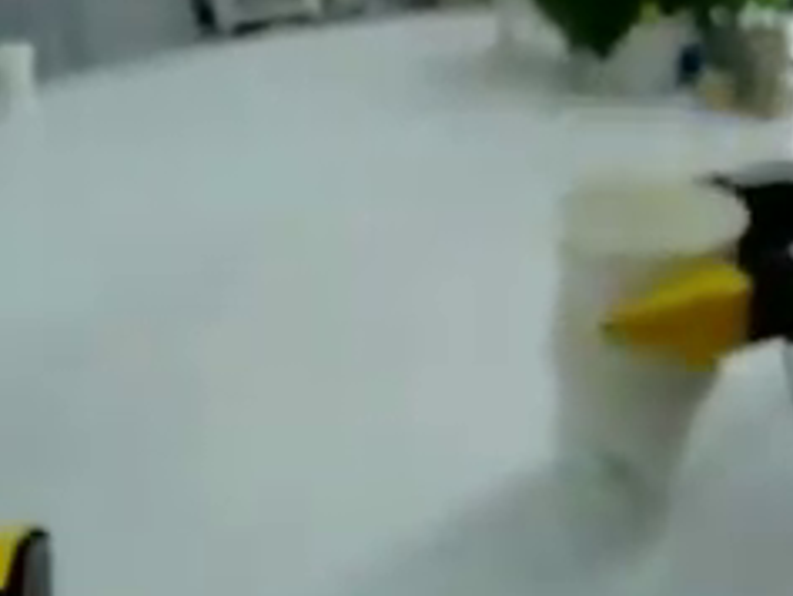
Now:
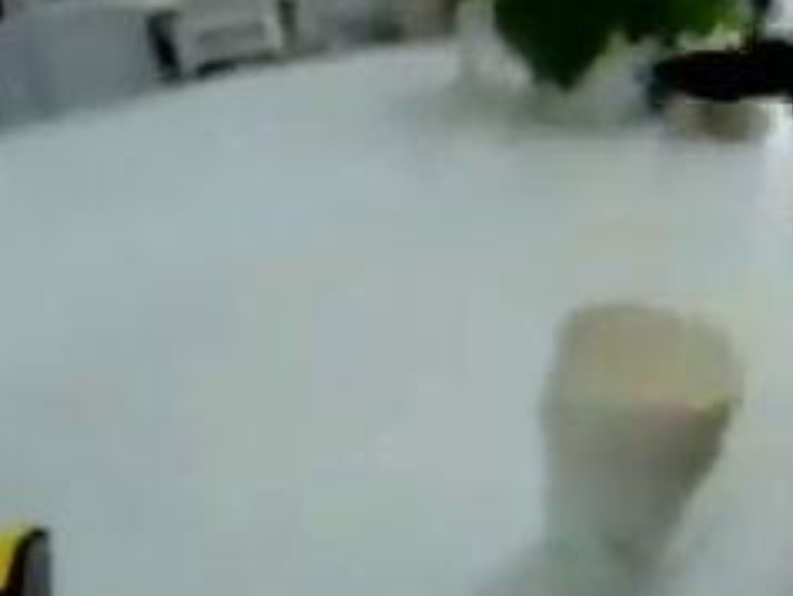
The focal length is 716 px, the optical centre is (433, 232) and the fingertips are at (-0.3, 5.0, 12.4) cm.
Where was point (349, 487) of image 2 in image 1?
[367, 434]
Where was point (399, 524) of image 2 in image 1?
[413, 471]
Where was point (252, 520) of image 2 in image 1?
[269, 464]
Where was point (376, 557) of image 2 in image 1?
[389, 503]
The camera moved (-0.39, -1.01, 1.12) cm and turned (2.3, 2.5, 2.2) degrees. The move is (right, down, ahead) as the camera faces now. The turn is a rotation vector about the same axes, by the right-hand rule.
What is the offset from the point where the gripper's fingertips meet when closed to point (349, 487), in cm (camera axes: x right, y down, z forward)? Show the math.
Same point in image 1: (367, 434)
Lens distortion: too large to triangulate
Depth: about 36.6 cm
Right of the camera: about -4.5 cm
Down from the camera: about 13.7 cm
Offset = (right, down, depth) - fingertips = (-4.5, 13.7, 36.6) - (-0.3, 5.0, 12.4) = (-4.2, 8.7, 24.2) cm
Would the fingertips close on that exact spot? no
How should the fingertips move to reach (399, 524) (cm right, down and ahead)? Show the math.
Same point in image 1: (413, 471)
Lens distortion: too large to triangulate
Depth: about 34.0 cm
Right of the camera: about -1.7 cm
Down from the camera: about 14.7 cm
Offset = (right, down, depth) - fingertips = (-1.7, 14.7, 34.0) - (-0.3, 5.0, 12.4) = (-1.4, 9.7, 21.6) cm
Would the fingertips close on that exact spot? no
